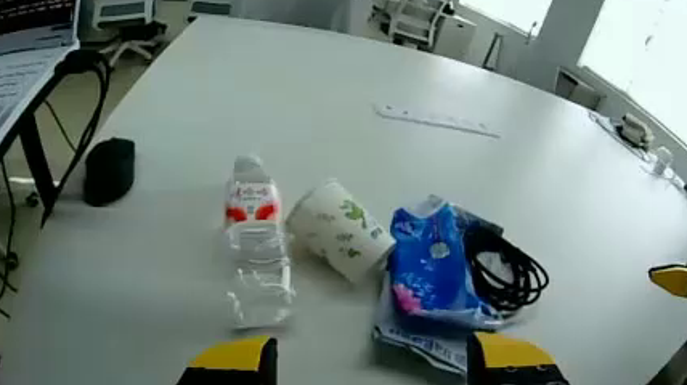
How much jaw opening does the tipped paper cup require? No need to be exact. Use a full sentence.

The width across the tipped paper cup works out to 6 cm.

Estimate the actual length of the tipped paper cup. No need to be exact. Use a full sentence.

In real life, the tipped paper cup is about 8 cm long.

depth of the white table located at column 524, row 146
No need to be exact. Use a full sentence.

In camera coordinates, the white table has a depth of 71 cm.

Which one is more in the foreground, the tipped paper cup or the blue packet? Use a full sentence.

The nearer to the camera, of the tipped paper cup and the blue packet, is the tipped paper cup.

